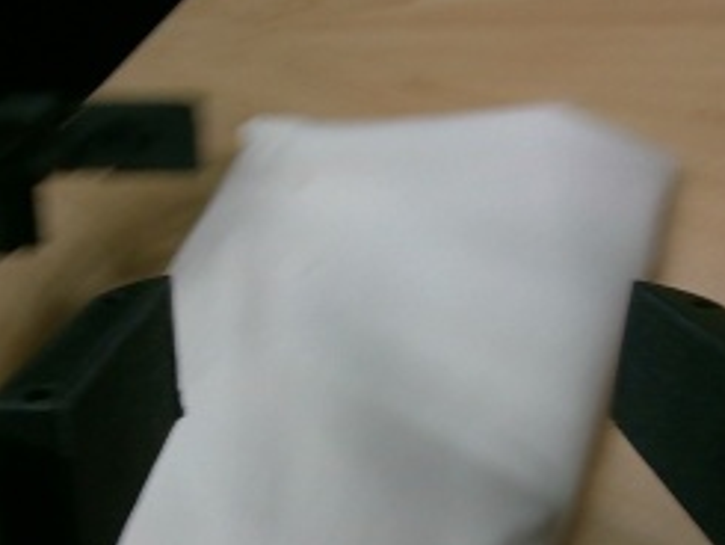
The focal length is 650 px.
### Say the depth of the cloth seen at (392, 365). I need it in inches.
6.9 inches

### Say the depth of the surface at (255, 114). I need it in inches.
12.4 inches

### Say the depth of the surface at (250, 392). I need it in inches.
7.7 inches

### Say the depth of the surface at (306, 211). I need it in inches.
8.7 inches

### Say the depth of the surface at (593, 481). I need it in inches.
5.6 inches

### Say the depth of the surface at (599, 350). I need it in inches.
6.1 inches

